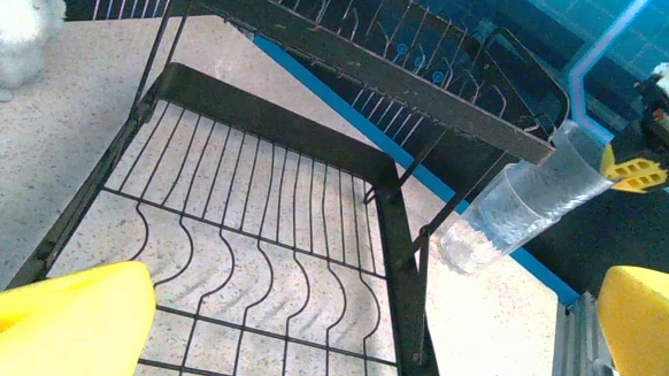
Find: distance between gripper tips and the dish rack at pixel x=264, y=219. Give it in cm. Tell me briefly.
38.8 cm from the fingertips.

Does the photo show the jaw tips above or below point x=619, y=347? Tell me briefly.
In the photo, the jaw tips are above point x=619, y=347.

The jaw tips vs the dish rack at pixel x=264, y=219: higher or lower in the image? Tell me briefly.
In the image, the jaw tips appear lower than the dish rack at pixel x=264, y=219.

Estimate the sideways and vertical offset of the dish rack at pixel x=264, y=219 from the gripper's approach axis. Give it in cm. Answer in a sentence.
You'd move 11.3 cm to the left and 22.2 cm down.

